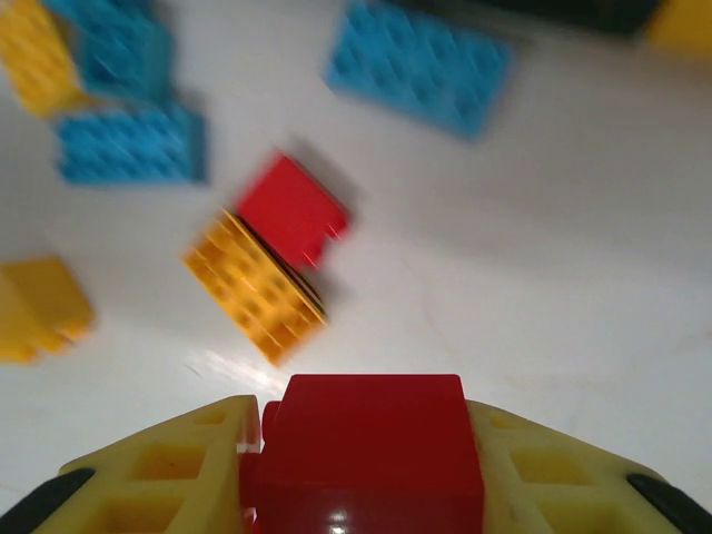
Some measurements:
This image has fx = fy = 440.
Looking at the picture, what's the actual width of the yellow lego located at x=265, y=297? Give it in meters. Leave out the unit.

0.032

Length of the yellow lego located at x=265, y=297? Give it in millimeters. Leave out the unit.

59

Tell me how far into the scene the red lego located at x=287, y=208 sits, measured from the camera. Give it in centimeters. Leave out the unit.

17.8

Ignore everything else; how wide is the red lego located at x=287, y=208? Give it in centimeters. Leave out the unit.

3.7

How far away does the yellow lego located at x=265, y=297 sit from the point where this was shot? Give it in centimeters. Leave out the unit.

18.0

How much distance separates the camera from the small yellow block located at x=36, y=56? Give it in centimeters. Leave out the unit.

18.8

